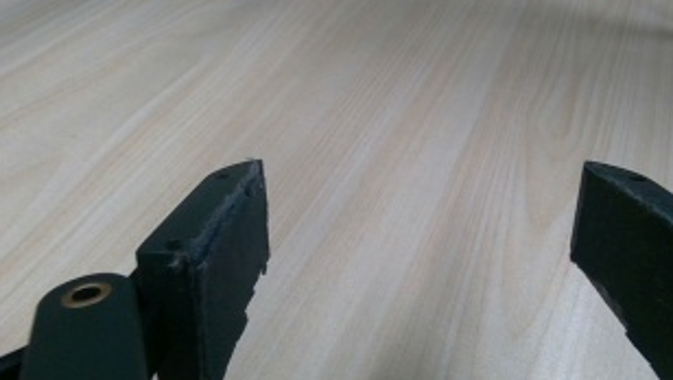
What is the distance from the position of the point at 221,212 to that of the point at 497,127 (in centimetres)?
15.0

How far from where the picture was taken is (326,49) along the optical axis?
0.224 meters

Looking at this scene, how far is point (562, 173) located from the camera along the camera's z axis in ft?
0.599

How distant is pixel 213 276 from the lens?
73 mm

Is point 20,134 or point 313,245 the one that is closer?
point 313,245

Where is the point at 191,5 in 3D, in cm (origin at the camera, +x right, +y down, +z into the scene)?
(-7.3, -9.3, 24.0)

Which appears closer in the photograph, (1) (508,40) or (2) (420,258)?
(2) (420,258)

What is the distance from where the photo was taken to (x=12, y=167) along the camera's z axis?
0.174 m

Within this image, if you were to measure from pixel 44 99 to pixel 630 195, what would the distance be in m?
0.207

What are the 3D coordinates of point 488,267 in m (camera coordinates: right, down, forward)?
(0.051, 0.026, 0.156)

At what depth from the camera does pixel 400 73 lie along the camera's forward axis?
21.6 centimetres

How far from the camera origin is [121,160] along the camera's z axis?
0.178m

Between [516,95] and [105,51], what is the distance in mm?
186

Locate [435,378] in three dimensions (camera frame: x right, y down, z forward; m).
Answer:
(0.028, 0.053, 0.134)

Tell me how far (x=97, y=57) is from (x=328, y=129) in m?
0.109

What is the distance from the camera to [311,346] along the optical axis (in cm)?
13.9

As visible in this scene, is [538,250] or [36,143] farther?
[36,143]

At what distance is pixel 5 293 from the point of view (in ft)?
0.479

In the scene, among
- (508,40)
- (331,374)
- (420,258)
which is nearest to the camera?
(331,374)

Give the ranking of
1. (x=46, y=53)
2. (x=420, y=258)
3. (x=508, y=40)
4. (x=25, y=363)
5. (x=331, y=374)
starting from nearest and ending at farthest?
(x=25, y=363) < (x=331, y=374) < (x=420, y=258) < (x=46, y=53) < (x=508, y=40)

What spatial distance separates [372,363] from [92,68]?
168 millimetres

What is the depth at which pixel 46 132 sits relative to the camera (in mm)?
185

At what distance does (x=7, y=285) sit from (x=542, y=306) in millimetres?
161
